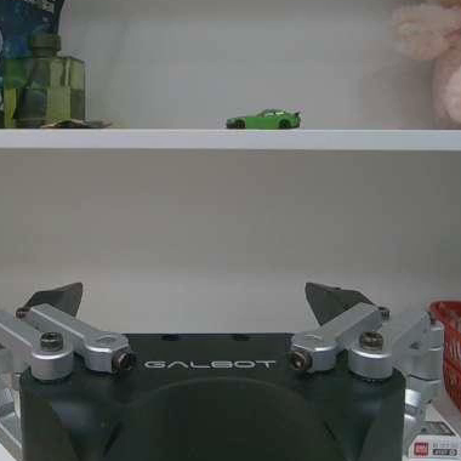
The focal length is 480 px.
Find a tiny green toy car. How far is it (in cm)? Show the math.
Position in the image: (269, 118)
Endpoints: (228, 119), (300, 119)
Apparent span = 300 - 228 = 72 px
Physical span ~ 7.9 cm
Depth = focal length * physical span / apparent span = 480 * 7.9 / 72 = 52.7 cm
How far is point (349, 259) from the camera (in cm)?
67.6
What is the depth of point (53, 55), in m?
0.58
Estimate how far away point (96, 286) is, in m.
0.72
